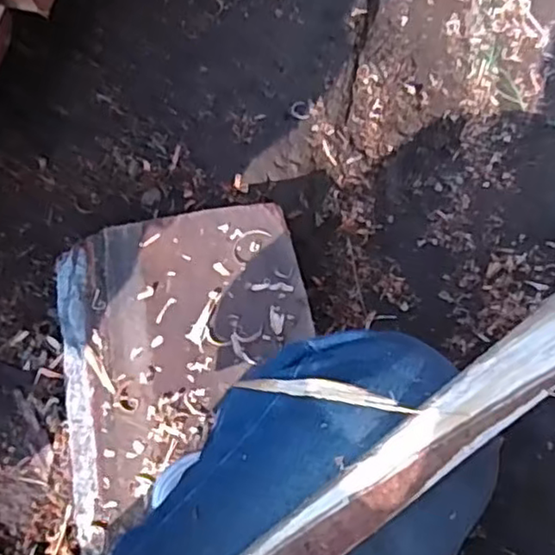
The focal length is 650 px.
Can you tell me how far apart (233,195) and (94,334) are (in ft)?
1.012

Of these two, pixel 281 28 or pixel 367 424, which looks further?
pixel 281 28

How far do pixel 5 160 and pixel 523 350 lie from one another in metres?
0.843

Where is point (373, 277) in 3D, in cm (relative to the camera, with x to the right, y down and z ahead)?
(15.2, -0.1, 104.2)

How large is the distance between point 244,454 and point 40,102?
2.635ft

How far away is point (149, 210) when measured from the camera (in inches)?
38.33

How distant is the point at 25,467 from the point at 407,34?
953 millimetres

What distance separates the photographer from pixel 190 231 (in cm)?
85.2

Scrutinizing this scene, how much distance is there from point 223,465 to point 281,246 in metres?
0.520

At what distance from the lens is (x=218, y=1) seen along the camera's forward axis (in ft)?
3.590

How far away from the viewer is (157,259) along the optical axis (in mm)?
836

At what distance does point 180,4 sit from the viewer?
1.087 metres

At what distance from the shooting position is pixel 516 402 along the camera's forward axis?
0.876 feet

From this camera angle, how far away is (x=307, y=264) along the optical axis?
102.0cm

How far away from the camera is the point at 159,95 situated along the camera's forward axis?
1.037m

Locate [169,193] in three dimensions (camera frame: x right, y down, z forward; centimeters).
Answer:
(-16.4, -12.8, 98.3)

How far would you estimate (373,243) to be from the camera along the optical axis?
1.053 meters

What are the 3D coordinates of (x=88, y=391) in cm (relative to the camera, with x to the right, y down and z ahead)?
(-23.3, 14.0, 80.5)

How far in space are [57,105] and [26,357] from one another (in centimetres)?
39.1

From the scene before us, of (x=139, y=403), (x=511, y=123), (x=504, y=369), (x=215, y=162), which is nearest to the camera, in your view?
(x=504, y=369)

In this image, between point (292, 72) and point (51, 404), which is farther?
point (292, 72)

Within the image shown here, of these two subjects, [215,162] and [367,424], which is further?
[215,162]

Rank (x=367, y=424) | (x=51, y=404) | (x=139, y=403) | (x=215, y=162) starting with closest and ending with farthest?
(x=367, y=424) < (x=139, y=403) < (x=51, y=404) < (x=215, y=162)
